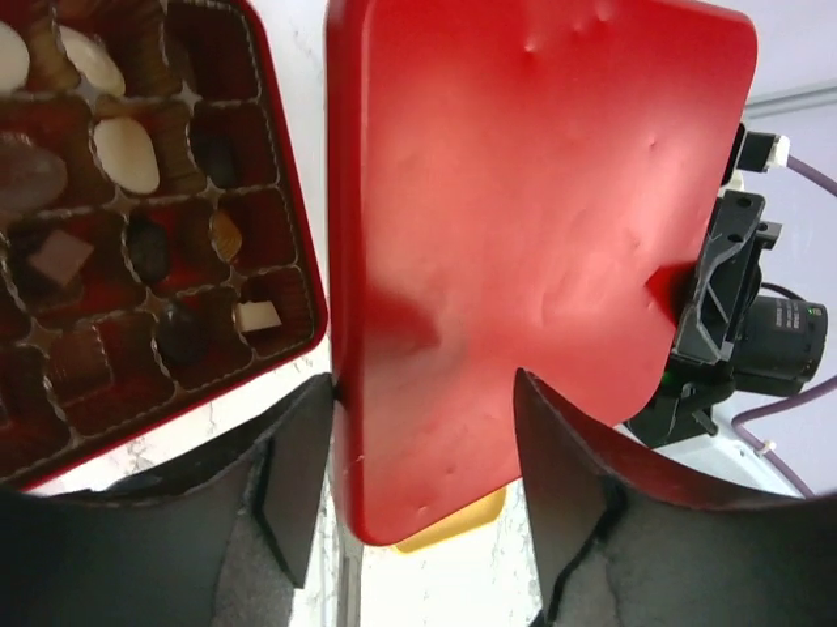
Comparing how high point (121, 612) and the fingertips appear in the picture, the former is lower.
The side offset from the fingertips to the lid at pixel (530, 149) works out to 30 mm to the right.
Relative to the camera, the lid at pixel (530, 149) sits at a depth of 140 mm.
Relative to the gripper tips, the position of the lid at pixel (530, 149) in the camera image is higher.
